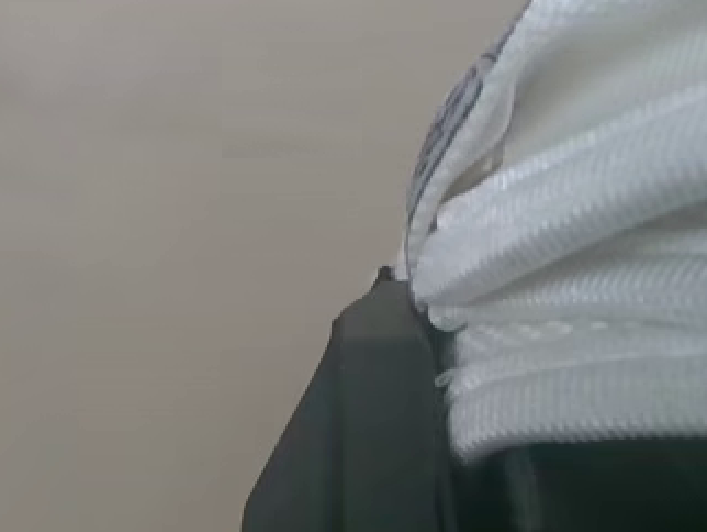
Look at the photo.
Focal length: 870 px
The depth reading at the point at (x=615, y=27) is 2.3 inches.
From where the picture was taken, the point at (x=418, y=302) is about 3.0 inches away.
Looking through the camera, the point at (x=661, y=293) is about 2.4 inches away.
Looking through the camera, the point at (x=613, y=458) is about 2.4 inches away.
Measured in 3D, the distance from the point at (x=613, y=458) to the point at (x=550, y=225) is 0.7 inches.
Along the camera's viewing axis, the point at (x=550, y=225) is 2.5 inches out.
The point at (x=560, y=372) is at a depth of 2.5 inches.
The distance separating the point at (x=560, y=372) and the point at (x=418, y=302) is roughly 0.7 inches.
